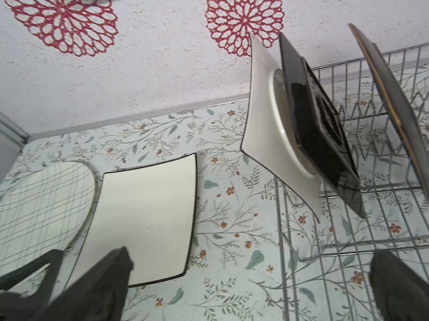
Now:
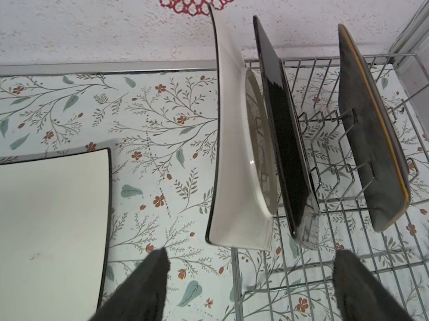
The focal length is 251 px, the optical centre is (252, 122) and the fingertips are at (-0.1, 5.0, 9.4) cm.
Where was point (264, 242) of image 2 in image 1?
[310, 201]
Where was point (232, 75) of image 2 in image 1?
[263, 71]
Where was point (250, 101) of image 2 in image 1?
[278, 85]
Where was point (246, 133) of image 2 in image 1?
[274, 109]
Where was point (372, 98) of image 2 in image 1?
[372, 66]
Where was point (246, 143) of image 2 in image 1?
[275, 117]
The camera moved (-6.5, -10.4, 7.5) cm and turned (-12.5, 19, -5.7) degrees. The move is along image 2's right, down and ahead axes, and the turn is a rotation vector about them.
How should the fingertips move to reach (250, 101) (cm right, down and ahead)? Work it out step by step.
Match in image 1: (278, 85)
Lens distortion: small
With the camera's turn undone = (278, 85) rotated by (12.5, -19, 5.7) degrees = (199, 23)
Shift in y = 23 - 101 = -78 px
Pixels from centre = 23 - 122 = -99 px
Depth = (focal length × move down - pixels from centre × move ahead) / shift = (251 × (-10.4) - (-99) × 7.5) / (-78) = (-2610.4 - (-742.5)) / (-78) = -1867.9 / (-78) = 23.9 cm
Right of the camera = (x - centre x) × depth / focal length = (250 - 252) × 23.9 / 251 = -0.2 cm
Down from the camera = (y - centre y) × depth / focal length = (101 - 122) × 23.9 / 251 = -2.0 cm
Offset = (right, down, depth) - fingertips = (-0.2, -2.0, 23.9) - (-0.1, 5.0, 9.4) = (-0.1, -7.0, 14.5) cm
Is that point where the fingertips would close? no
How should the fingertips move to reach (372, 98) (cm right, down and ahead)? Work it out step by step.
Match in image 1: (372, 66)
Lens distortion: small
With the camera's turn undone = (372, 66) rotated by (12.5, -19, 5.7) degrees = (293, 21)
Shift in x = 293 - 372 = -79 px
Pixels from centre = 293 - 252 = 41 px
Depth = (focal length × move right - pixels from centre × move ahead) / shift = (251 × (-6.5) - 41 × 7.5) / (-79) = (-1631.5 - 307.5) / (-79) = -1939 / (-79) = 24.5 cm
Right of the camera ≈ 11.8 cm
Down from the camera ≈ -2.1 cm
Offset = (right, down, depth) - fingertips = (11.8, -2.1, 24.5) - (-0.1, 5.0, 9.4) = (11.9, -7.1, 15.1) cm
Is that point where the fingertips would close? no
